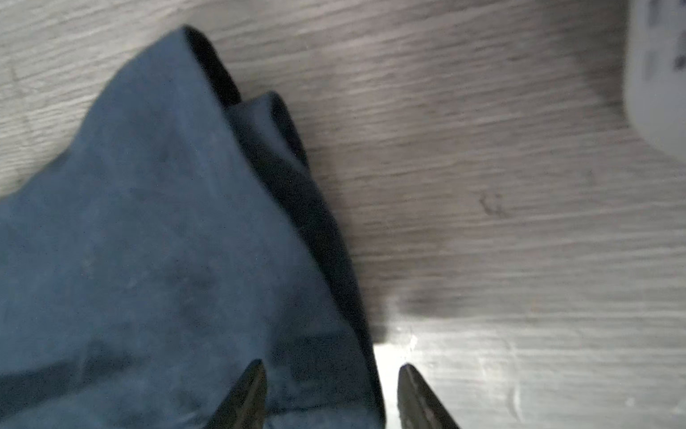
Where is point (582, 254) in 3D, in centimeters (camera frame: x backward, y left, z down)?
(-9.9, -7.7, 1.2)

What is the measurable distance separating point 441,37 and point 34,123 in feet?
0.584

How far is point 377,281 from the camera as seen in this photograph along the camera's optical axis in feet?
0.379

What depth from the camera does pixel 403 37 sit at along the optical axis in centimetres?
9.6

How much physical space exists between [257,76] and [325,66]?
0.026m

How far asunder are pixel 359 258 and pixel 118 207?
0.320 feet

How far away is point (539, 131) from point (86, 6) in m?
0.176

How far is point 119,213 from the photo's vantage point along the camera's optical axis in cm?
11.8

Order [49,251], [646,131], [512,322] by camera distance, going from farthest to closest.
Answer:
1. [49,251]
2. [512,322]
3. [646,131]

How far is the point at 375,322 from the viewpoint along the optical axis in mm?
119

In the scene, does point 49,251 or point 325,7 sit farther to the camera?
point 49,251

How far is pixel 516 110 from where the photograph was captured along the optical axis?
0.094m

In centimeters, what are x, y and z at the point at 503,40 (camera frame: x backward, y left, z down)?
(-9.1, -4.9, -5.0)

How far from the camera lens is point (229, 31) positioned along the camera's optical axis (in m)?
0.107

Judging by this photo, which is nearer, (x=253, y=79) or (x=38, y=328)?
(x=253, y=79)

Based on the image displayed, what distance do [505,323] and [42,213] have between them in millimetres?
196

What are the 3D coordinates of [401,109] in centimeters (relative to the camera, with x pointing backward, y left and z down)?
(-10.1, -2.0, -3.3)

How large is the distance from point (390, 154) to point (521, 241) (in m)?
0.052

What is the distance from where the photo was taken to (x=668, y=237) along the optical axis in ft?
0.305

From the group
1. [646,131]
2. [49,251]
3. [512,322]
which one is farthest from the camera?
[49,251]

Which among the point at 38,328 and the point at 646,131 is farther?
the point at 38,328

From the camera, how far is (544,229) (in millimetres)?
100

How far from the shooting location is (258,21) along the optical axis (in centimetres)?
10.4
